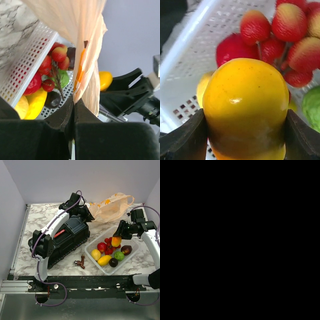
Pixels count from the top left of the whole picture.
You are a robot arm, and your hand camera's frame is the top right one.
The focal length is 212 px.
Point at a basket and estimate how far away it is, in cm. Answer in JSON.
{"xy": [199, 17], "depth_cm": 23.3}
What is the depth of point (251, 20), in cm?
23.7
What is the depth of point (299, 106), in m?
0.33
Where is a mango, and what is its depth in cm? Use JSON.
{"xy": [243, 106], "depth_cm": 12.0}
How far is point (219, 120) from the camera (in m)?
0.12
